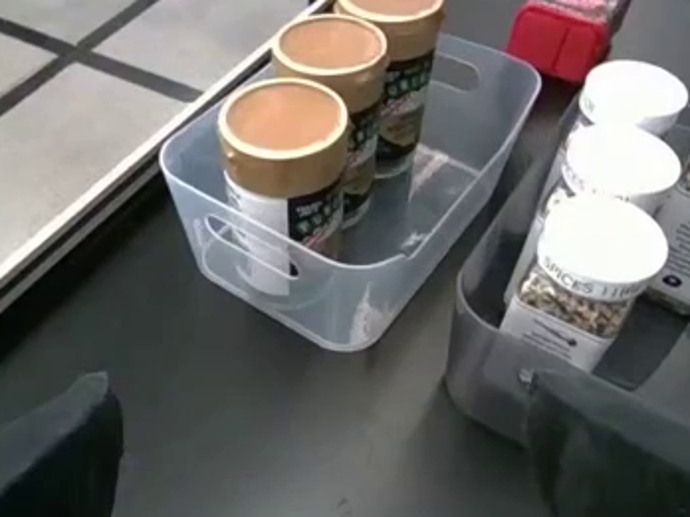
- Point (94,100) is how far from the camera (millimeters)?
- About 1810 millimeters.
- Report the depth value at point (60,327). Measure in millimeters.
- About 353 millimeters from the camera.
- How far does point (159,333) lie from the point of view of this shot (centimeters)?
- Estimated at 35.4 centimeters.
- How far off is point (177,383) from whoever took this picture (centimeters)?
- 33.3 centimeters or so.
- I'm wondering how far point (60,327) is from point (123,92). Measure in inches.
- The distance is about 65.2 inches.
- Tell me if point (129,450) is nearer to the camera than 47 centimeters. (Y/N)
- Y
